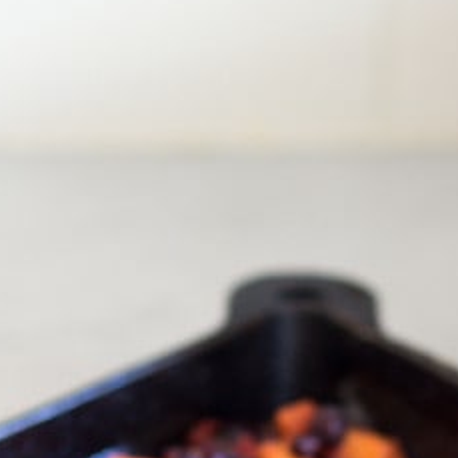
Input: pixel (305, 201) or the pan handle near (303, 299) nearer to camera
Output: pan handle near (303, 299)
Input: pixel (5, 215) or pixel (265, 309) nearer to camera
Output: pixel (265, 309)
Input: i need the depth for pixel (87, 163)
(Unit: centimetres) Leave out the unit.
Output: 100.8
